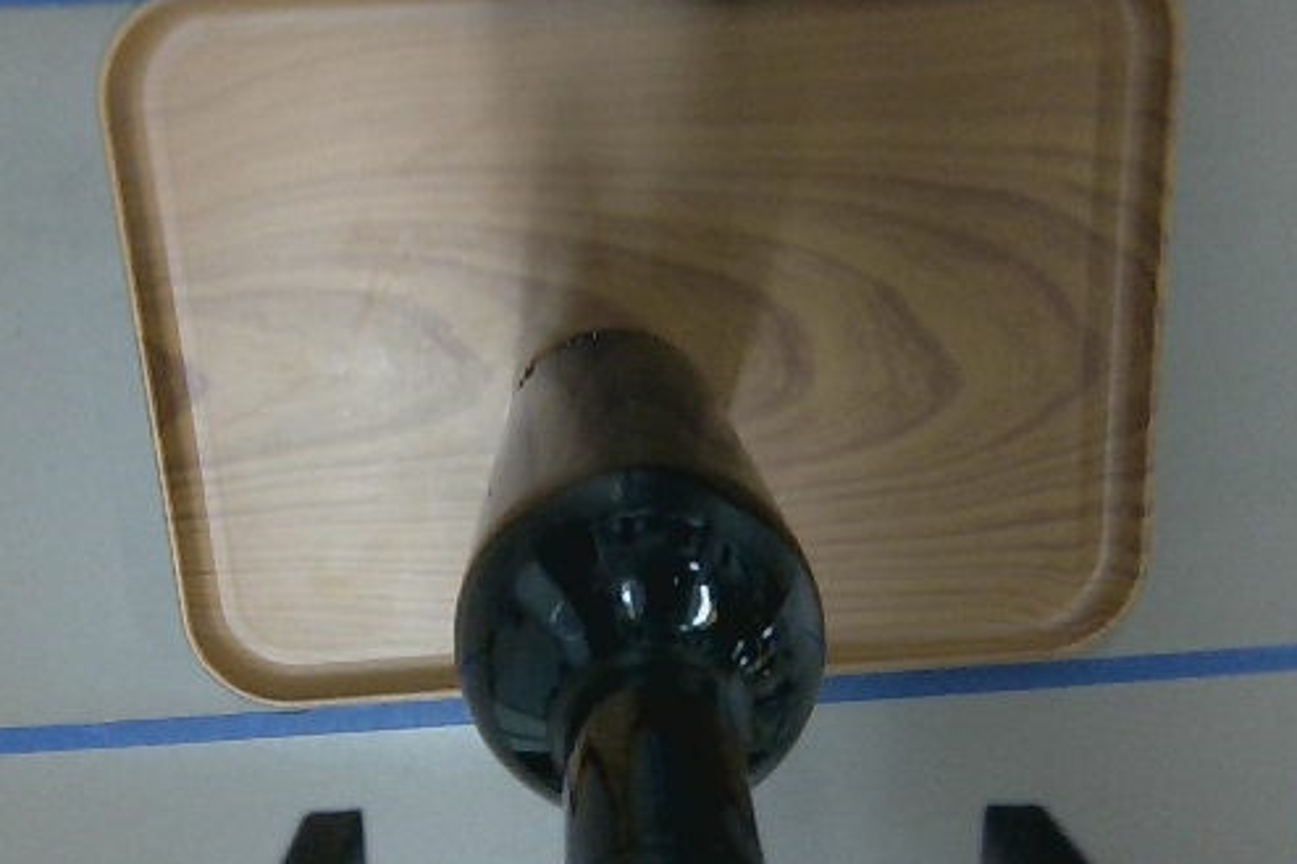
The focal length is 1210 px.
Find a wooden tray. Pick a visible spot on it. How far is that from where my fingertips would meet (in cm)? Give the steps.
Where the fingertips would meet: at (668, 852), depth ≈ 16.0 cm
Wooden tray: at (857, 169), depth ≈ 36.3 cm
Ahead = object depth - fingertip depth = 36.3 - 16.0 = 20.3 cm
Right of the fingertips ≈ 7.1 cm
Down from the fingertips ≈ -13.0 cm
Distance = sqrt(ahead^2 + right^2 + down^2) = sqrt(20.3^2 + 7.1^2 + (-13.0)^2) = 25.1 cm
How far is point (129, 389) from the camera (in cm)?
37.7
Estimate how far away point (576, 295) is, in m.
0.372
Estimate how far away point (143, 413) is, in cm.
38.0
